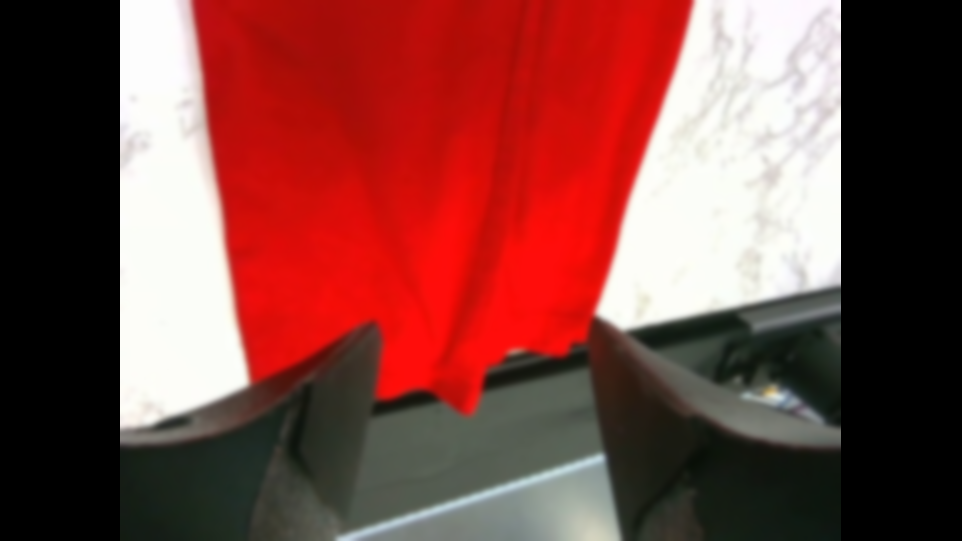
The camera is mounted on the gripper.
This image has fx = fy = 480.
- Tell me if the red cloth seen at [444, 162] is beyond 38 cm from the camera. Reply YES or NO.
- NO
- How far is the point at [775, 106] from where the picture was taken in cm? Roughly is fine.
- 29 cm
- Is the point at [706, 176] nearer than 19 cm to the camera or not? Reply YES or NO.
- NO
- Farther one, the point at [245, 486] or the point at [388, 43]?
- the point at [388, 43]
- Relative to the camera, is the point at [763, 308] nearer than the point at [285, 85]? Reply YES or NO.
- NO
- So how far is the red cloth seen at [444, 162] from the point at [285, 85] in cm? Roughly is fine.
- 7 cm
